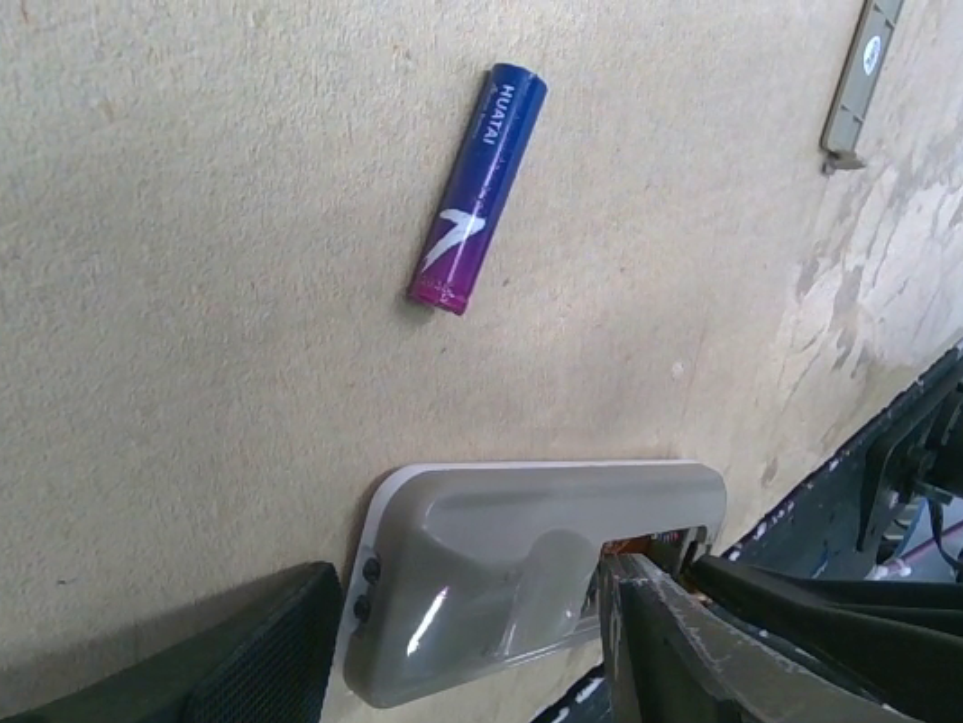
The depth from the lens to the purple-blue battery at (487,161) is 133 mm.
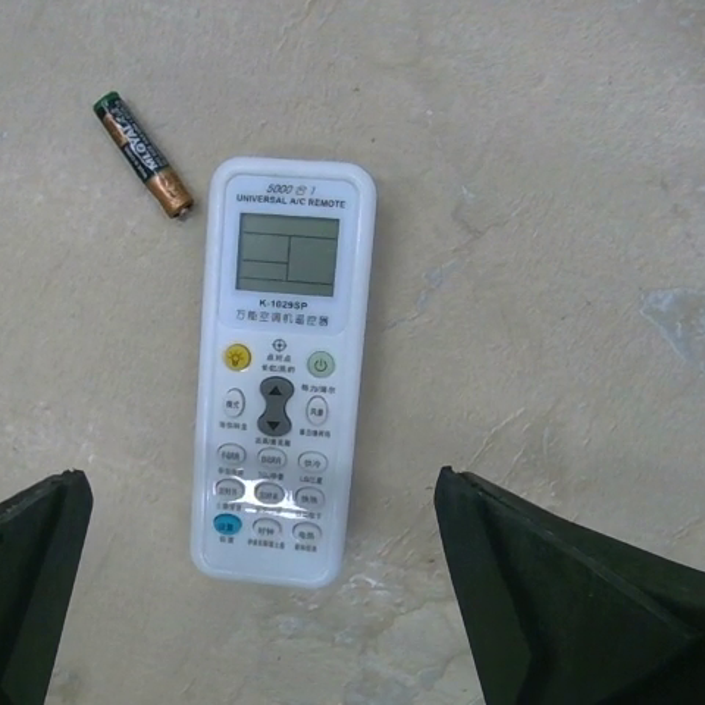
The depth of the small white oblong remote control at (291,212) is 184 mm.
